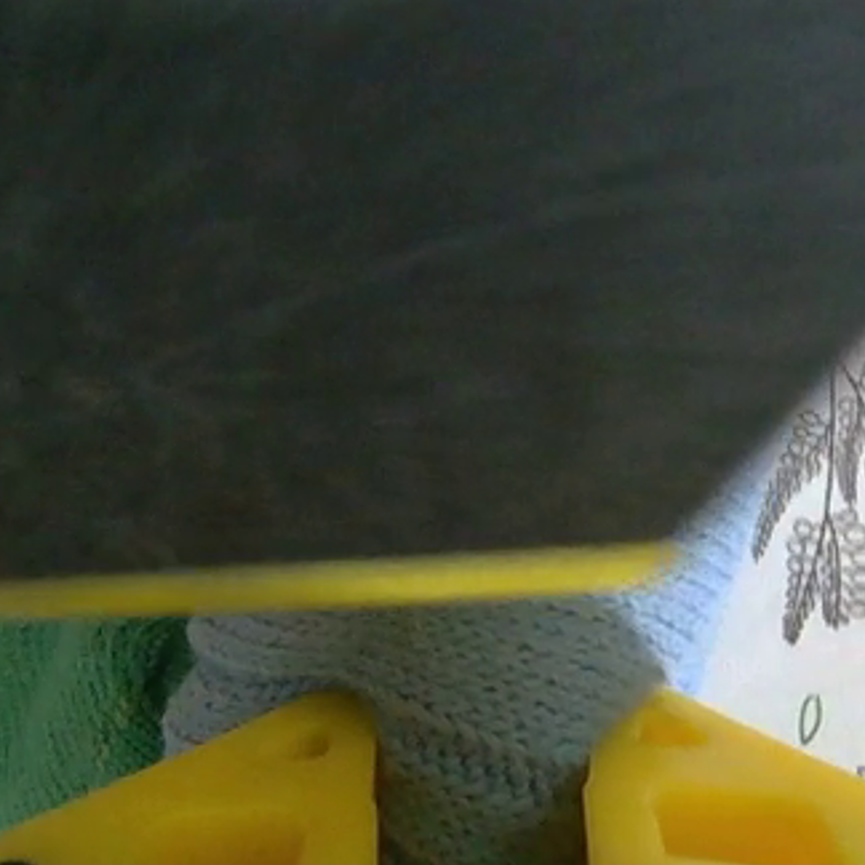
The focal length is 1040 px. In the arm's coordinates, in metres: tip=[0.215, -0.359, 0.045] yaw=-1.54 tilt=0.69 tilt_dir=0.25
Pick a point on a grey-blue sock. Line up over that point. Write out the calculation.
Grey-blue sock: pixel (465, 695)
Where the gripper would land: (480, 742)
Offset right in the picture ~ 0.001 m
Offset up in the picture ~ 0.006 m
Picture right, in the arm's axes = (cos(yaw), sin(yaw)) = (cos(-1.54), sin(-1.54)) = (0.031, -1.000)
Picture up, in the arm's axes = (-sin(yaw), cos(yaw)) = (1.000, 0.031)
Move = offset right * picture right + offset up * picture up = 0.001 * (0.031, -1.000) + 0.006 * (1.000, 0.031) = (0.006, -0.001) m
New position = tip + move = (0.215, -0.359) + (0.006, -0.001) = (0.221, -0.360) m
Length of the move = sqrt(0.006**2 + (-0.001)**2) = 0.006 m
Lined up already (within 0.02 m)? 0.006 < 0.02, so yes
